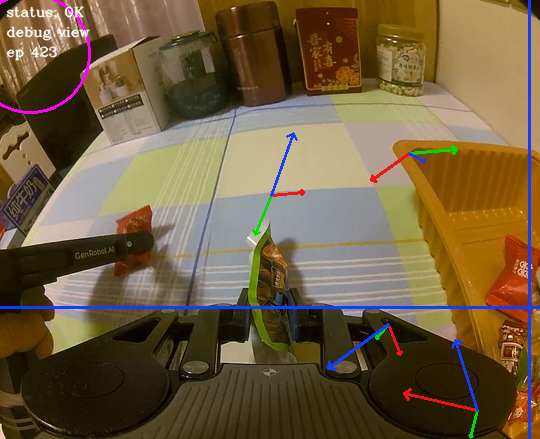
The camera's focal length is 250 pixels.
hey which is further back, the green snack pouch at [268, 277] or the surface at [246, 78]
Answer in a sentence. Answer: Given the green snack pouch at [268, 277] and the surface at [246, 78], the farther one from the lens is the surface at [246, 78].
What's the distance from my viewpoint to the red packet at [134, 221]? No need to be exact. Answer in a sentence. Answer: From the lens, the red packet at [134, 221] is about 23 centimeters away.
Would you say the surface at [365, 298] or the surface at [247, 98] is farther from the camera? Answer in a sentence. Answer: Of the surface at [365, 298] and the surface at [247, 98], the one farther from the camera is the surface at [247, 98].
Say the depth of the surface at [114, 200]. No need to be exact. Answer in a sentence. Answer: Seen from the camera, the surface at [114, 200] lies at a depth of 31 centimeters.
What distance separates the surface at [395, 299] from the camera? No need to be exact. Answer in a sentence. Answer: The surface at [395, 299] appears at a camera distance of 16 centimeters.
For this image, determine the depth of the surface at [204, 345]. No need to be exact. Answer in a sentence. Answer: The surface at [204, 345] is at a depth of 7 centimeters.
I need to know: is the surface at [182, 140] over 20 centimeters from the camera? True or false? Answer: true
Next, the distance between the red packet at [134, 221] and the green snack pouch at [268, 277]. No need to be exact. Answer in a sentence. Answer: The vector from the red packet at [134, 221] to the green snack pouch at [268, 277] has a length of 16 centimeters.
